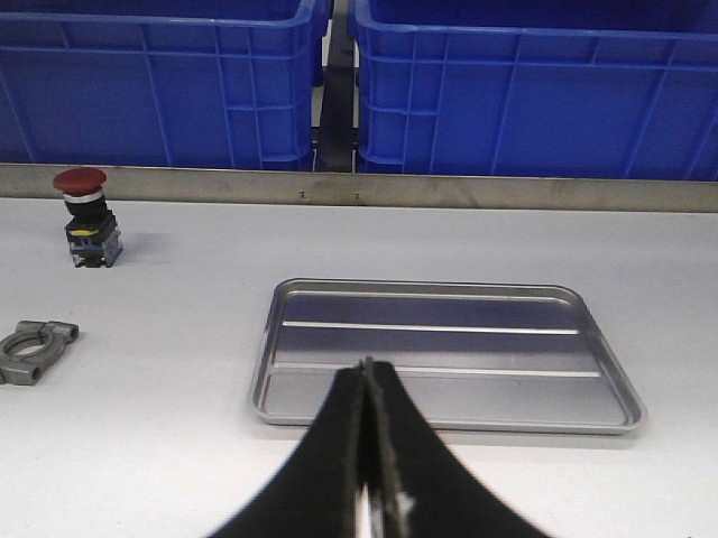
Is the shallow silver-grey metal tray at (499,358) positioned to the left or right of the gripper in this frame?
right
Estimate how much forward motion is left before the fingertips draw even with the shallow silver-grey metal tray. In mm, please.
231
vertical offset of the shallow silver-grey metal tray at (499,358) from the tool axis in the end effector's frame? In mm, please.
down: 126
